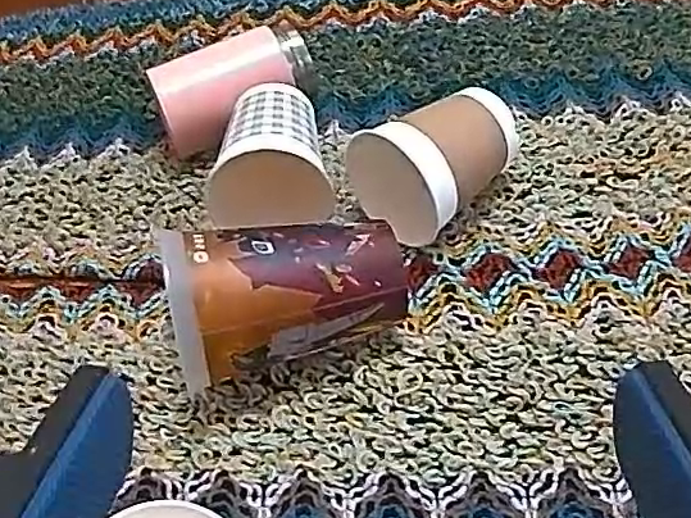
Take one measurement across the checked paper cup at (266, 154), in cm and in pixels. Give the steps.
Physical size ≈ 5.8 cm
Endpoints: (216, 158), (321, 151)
Size in the image = √((321 − 216)² + (158 − 151)²) = 105 px
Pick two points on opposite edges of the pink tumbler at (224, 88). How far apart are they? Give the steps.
Physical size ≈ 10.5 cm
Endpoints: (162, 116), (307, 52)
Size in the image = √((307 − 162)² + (116 − 52)²) = 158 px
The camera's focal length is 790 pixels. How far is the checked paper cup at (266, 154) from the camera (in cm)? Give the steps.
Distance from the camera = focal length × physical size / size in the image = 790 × 5.8 / 105 = 43.6 cm
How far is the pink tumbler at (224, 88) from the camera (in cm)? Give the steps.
Distance from the camera = focal length × physical size / size in the image = 790 × 10.5 / 158 = 52.5 cm
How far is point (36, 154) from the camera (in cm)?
56.1
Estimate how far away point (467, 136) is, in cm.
44.1
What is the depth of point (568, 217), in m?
0.461
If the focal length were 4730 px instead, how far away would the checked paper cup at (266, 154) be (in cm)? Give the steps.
Distance from the camera = focal length × physical size / size in the image = 4730 × 5.8 / 105 = 261.3 cm
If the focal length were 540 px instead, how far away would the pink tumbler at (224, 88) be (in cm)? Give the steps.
Distance from the camera = focal length × physical size / size in the image = 540 × 10.5 / 158 = 35.9 cm
